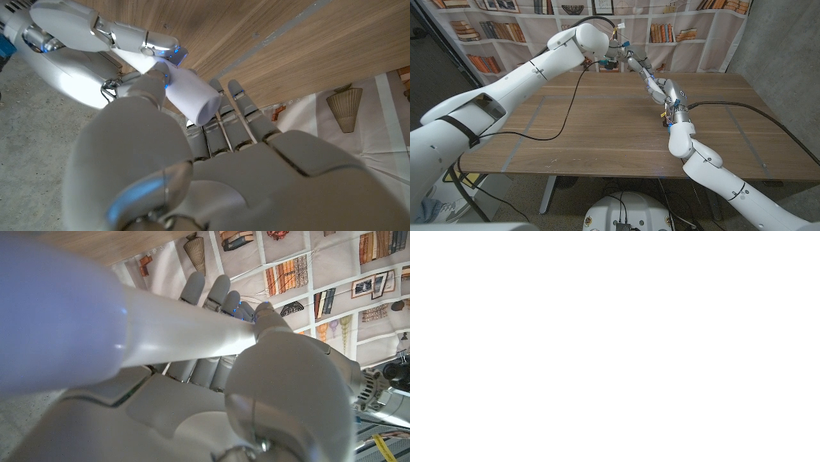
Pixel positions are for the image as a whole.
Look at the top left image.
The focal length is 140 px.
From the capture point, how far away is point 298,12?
28.9cm

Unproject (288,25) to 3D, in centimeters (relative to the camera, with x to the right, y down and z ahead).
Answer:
(19.0, -19.0, 31.5)

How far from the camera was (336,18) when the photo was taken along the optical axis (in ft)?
0.93

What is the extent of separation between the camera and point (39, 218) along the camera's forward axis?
1.701 ft

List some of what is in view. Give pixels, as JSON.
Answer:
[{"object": "short white cylindrical connector", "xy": [192, 96]}]

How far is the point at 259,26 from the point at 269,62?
4.38 inches

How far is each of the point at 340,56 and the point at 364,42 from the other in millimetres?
43

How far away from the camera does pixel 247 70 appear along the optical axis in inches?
17.87

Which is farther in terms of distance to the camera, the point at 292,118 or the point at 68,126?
the point at 68,126

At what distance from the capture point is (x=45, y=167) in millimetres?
546

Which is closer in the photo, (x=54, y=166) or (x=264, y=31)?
(x=264, y=31)

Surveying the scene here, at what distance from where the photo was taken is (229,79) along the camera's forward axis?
508mm

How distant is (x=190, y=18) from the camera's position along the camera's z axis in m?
0.35

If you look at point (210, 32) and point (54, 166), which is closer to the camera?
point (210, 32)

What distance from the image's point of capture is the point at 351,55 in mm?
339

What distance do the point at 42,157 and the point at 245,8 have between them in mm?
823

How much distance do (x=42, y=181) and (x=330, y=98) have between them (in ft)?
3.40

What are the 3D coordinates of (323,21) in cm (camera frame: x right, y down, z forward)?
(25.0, -18.3, 29.4)
